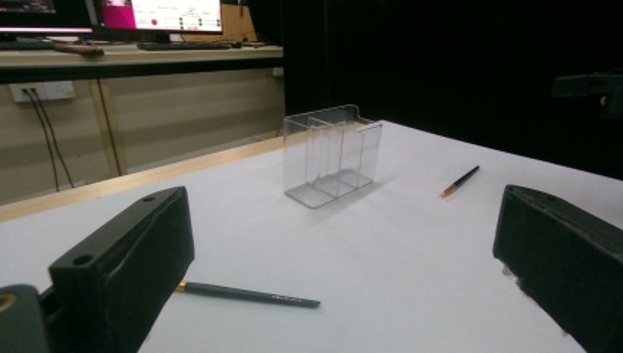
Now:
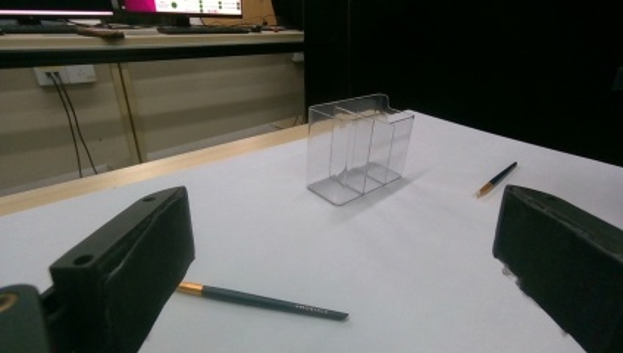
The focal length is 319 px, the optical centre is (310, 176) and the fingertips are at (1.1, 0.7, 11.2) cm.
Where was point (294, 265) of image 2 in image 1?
[271, 262]
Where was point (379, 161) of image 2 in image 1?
[352, 167]
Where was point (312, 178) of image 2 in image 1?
[289, 185]
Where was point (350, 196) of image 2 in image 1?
[325, 199]
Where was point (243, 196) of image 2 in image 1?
[223, 202]
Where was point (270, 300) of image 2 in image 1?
[247, 292]
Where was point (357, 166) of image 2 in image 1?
[331, 173]
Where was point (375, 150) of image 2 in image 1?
[347, 157]
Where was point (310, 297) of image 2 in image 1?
[286, 289]
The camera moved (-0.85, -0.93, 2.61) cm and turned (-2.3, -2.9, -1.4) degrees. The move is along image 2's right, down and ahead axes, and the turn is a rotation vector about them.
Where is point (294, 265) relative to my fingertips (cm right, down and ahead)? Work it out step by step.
In image 1: (271, 262)
Lens distortion: small
Corrected for the turn = (271, 262) rotated by (2.3, 2.9, 1.4) degrees = (286, 247)
Disparity in y = 247 - 265 = -18 px
Pixels from centre = 247 - 176 = 71 px
Depth = (focal length * move down - pixels from centre * move ahead) / disparity = (319 * (-0.93) - 71 * 2.61) / (-18) = (-296.67 - 185.31) / (-18) = -481.98 / (-18) = 26.8 cm
Right of the camera = (x - centre x) * depth / focal length = (294 - 310) * 26.8 / 319 = -1.3 cm
Down from the camera = (y - centre y) * depth / focal length = (265 - 176) * 26.8 / 319 = 7.5 cm
From the fingertips = (right, down, depth) - fingertips = (-1.3, 7.5, 26.8) - (1.1, 0.7, 11.2) = (-2.4, 6.8, 15.6) cm
Between the fingers? no
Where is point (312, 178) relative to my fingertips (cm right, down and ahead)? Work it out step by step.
In image 1: (289, 185)
Lens distortion: small
Corrected for the turn = (289, 185) rotated by (2.3, 2.9, 1.4) degrees = (305, 172)
Disparity in x = 305 - 312 = -7 px, too small to triangulate
Estimated depth ≈ 38.0 cm
Right of the camera = (x - centre x) * depth / focal length = (312 - 310) * 38.0 / 319 = 0.2 cm
Down from the camera = (y - centre y) * depth / focal length = (178 - 176) * 38.0 / 319 = 0.2 cm
From the fingertips = (right, down, depth) - fingertips = (0.2, 0.2, 38.0) - (1.1, 0.7, 11.2) = (-0.9, -0.5, 26.8) cm
Between the fingers? no
